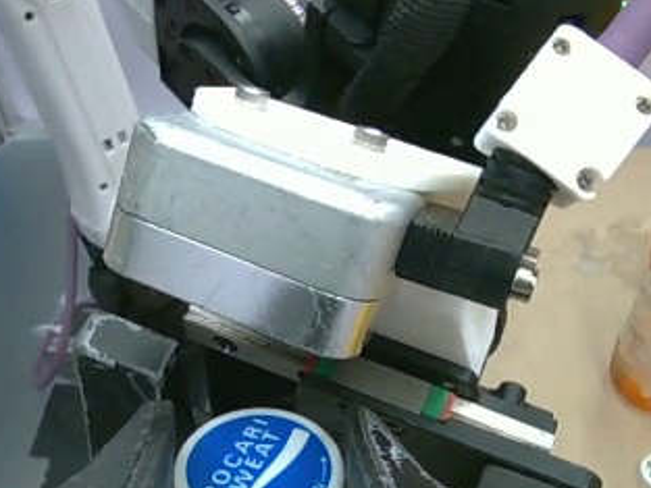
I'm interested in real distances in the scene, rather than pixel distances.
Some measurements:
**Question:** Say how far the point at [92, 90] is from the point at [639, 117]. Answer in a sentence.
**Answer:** They're about 40.7 centimetres apart.

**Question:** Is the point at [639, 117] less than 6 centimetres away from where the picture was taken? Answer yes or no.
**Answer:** No

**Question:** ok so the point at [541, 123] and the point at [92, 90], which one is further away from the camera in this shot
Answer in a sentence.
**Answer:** The more distant is the point at [92, 90].

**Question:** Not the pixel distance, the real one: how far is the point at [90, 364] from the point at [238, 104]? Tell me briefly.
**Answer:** About 6.6 centimetres.

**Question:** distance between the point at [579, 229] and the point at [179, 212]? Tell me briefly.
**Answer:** Roughly 65.1 centimetres in a straight line.

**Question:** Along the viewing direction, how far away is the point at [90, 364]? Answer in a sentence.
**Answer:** I'd estimate 16.0 centimetres.

